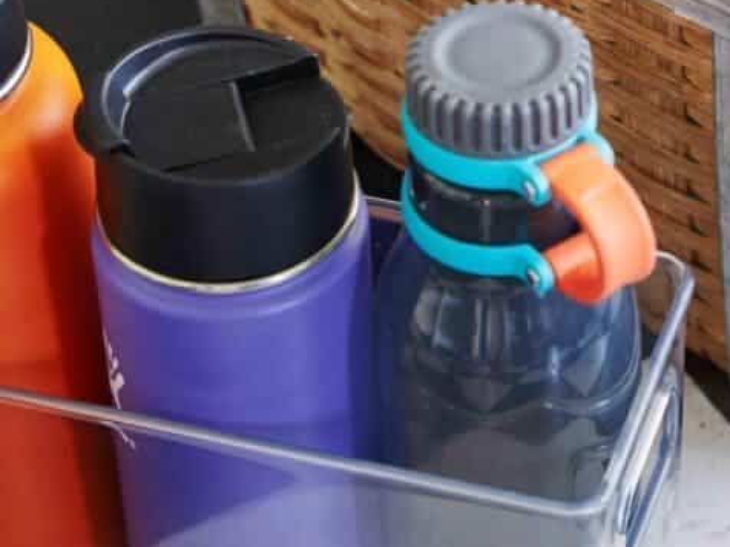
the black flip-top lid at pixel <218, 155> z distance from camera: 0.994m
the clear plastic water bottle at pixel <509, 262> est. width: 0.078m
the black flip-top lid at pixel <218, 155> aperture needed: 0.077m
